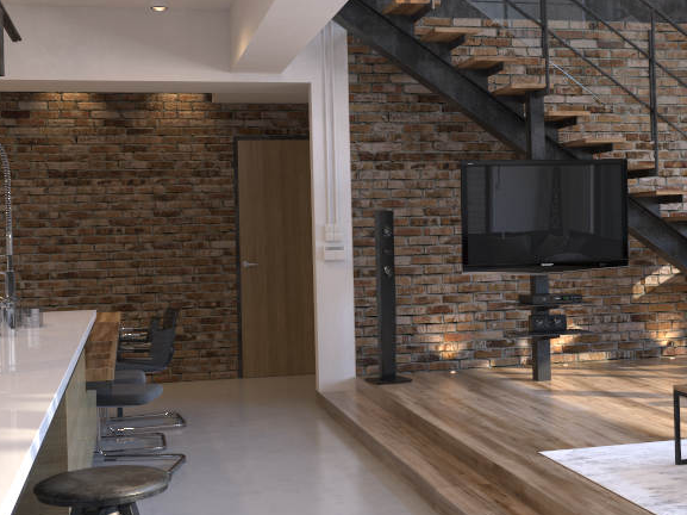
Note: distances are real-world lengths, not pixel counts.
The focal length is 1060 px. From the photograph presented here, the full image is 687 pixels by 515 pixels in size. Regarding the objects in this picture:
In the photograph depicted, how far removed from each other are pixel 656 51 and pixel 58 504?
5677mm

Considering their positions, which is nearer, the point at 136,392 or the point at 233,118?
the point at 136,392

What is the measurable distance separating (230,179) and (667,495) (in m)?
5.95

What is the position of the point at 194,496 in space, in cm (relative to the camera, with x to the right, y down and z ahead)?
(-72, 116, 524)

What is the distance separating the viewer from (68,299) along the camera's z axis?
9109 mm

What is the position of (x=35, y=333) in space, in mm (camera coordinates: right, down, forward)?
(-1196, 292, 4206)

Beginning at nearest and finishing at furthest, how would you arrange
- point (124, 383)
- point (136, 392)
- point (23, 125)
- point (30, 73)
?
point (136, 392), point (124, 383), point (30, 73), point (23, 125)

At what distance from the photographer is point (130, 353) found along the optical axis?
9224mm

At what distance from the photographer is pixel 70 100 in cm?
908

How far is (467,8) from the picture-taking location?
7.91 metres

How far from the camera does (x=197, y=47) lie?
24.7 ft

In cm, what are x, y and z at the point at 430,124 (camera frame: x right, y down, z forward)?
(65, -100, 788)

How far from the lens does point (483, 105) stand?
7.47 meters

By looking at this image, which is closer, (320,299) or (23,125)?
(320,299)

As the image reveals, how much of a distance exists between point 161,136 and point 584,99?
363 centimetres

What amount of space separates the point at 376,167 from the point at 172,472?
9.81ft

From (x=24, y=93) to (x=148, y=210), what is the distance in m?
1.40

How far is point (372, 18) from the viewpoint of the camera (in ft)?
23.9

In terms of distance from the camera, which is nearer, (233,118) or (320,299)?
(320,299)

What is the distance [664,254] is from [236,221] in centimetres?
372

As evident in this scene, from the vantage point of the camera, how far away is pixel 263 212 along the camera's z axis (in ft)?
30.9

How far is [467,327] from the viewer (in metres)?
7.97

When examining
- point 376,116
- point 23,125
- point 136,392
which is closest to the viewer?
point 136,392
